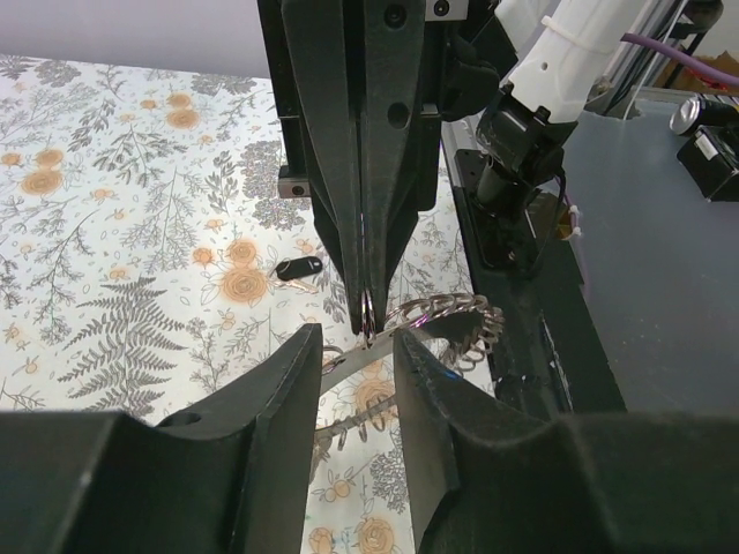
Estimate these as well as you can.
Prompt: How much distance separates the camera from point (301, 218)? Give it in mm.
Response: 507 mm from the camera.

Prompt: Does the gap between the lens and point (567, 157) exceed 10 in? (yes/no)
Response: Yes

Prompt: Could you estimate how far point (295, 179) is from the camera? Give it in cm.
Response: Depth: 22.4 cm.

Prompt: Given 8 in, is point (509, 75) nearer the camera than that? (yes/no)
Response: No

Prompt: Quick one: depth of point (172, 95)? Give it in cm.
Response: Point (172, 95) sits about 61.2 cm away.

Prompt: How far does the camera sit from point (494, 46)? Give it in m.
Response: About 0.290 m from the camera.

